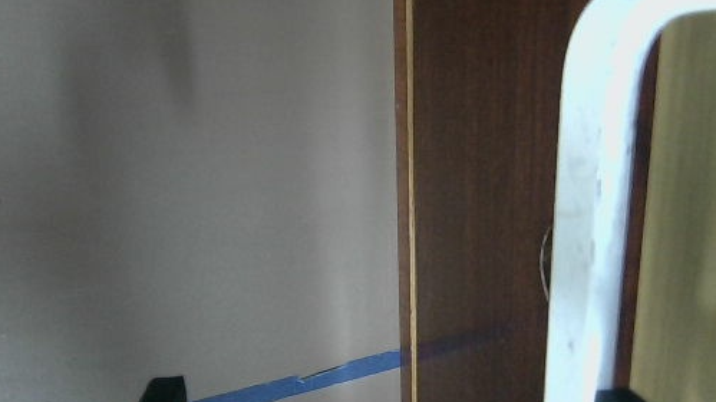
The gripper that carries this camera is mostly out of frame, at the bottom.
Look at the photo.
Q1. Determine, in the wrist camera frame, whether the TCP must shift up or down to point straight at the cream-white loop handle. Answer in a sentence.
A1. It's up.

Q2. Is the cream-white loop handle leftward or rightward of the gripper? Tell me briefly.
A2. Easy: right.

